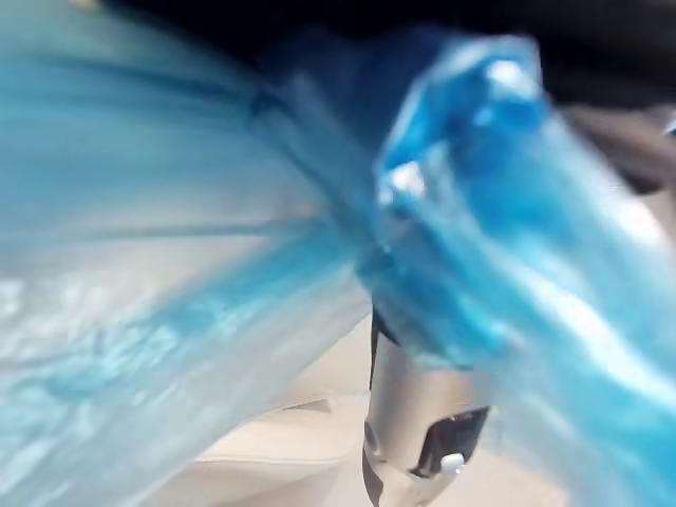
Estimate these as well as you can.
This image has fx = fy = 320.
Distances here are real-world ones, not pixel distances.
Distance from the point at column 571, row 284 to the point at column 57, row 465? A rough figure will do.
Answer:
Around 26 cm.
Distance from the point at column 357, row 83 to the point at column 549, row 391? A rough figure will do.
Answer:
Around 13 cm.
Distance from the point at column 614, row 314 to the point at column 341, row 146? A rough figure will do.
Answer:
Around 12 cm.
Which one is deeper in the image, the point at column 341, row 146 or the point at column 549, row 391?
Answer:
My answer is the point at column 549, row 391.
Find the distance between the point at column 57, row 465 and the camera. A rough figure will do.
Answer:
The camera is 16 cm from the point at column 57, row 465.
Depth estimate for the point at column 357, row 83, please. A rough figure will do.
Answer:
Approximately 7 cm.
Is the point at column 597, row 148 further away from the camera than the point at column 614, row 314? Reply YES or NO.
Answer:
NO
